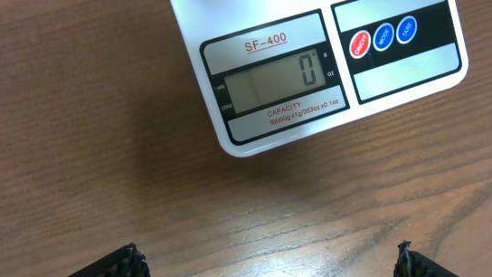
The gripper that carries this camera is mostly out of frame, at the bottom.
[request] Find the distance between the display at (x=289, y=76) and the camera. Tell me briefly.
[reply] Somewhere near 15.6cm.
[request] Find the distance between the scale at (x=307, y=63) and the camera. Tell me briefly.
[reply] Somewhere near 15.7cm.
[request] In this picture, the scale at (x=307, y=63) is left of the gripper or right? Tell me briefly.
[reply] From what I can see, right.
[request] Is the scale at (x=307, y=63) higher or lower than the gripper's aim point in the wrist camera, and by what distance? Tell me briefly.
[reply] Shift 5.1cm up to line up.
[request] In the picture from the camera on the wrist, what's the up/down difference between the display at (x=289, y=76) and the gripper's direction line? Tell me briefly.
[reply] Go 4.5cm up.
